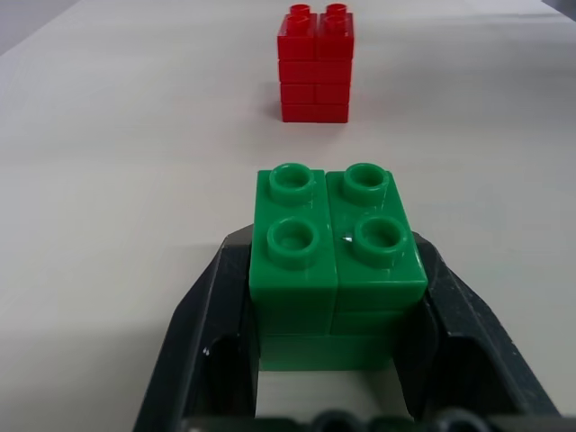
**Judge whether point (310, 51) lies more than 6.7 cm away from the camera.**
Yes

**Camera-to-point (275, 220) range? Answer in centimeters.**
About 7.4 cm

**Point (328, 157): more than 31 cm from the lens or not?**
No

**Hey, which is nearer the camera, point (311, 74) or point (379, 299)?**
Point (379, 299)

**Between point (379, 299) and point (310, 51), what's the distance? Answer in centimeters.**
About 11.5 cm

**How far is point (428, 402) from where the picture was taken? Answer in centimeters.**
About 7.0 cm

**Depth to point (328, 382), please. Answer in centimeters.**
About 7.7 cm

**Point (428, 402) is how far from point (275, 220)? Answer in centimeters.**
About 4.7 cm

